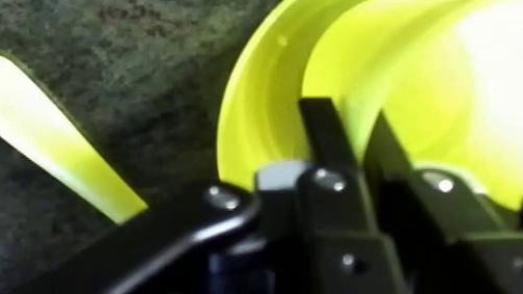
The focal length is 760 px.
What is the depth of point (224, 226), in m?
0.115
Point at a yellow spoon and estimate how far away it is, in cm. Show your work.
Location: (5, 99)
Endpoints: (34, 161), (67, 119)
Apparent size = √((67 - 34)² + (161 - 119)²) = 53 px
Real size ≈ 1.9 cm
Distance from the camera = focal length × real size / apparent size = 760 × 1.9 / 53 = 27.2 cm
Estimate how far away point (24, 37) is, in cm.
26.0
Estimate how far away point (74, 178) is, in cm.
26.9
